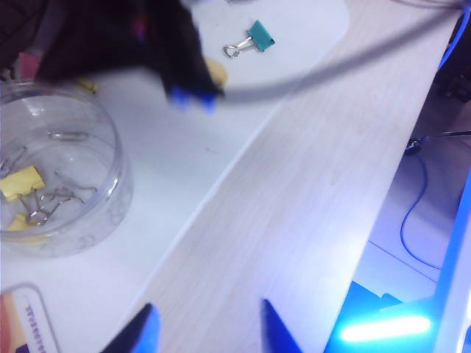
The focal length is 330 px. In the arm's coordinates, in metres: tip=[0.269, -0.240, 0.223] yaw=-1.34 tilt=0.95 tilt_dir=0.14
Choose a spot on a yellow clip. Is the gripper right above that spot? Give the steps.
Yellow clip: pixel (26, 179)
Spot straight below the gripper: (198, 326)
Error right in the picture ≈ -0.130 m
Error up in the picture ≈ 0.092 m
Picture right, in the arm's axes = (cos(yaw), sin(yaw)) = (cos(-1.34), sin(-1.34)) = (0.229, -0.973)
Picture up, in the arm's axes = (-sin(yaw), cos(yaw)) = (0.973, 0.229)
Move = error right × picture right + error up × picture up = -0.130 × (0.229, -0.973) + 0.092 × (0.973, 0.229) = (0.060, 0.148) m
Target = tip + move = (0.269, -0.240) + (0.060, 0.148) = (0.329, -0.092) m
Distance to move = √(0.060² + 0.148²) = 0.160 m
Lined up (within 0.02 m)? 0.160 ≥ 0.02, so no
